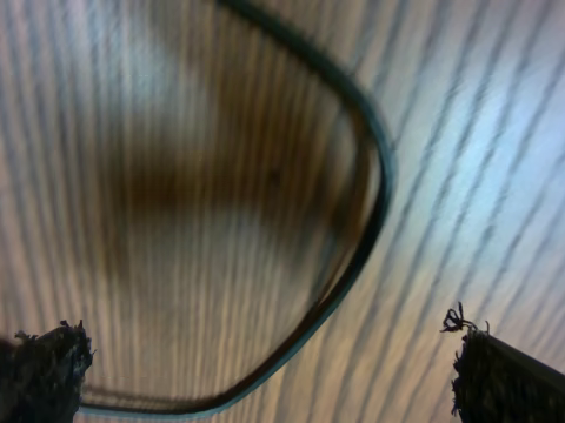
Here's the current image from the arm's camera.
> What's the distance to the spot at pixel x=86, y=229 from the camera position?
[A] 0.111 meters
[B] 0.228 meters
A
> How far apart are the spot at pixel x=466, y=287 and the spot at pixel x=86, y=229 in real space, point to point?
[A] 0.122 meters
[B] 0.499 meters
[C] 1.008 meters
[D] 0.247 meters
A
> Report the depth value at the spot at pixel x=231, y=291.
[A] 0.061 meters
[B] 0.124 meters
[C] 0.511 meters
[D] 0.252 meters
B
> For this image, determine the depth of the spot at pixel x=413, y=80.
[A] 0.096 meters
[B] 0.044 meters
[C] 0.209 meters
A
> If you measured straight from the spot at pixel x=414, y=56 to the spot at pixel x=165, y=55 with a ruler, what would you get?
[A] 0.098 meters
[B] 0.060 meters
B
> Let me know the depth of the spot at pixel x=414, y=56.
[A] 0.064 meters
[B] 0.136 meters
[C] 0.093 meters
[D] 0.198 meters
C
